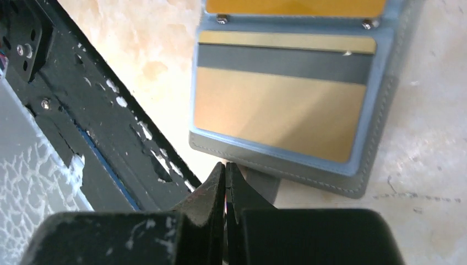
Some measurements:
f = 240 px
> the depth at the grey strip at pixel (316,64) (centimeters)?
10.8 centimeters
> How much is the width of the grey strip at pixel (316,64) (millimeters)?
12 millimeters
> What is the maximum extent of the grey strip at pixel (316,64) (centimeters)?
8.8 centimeters
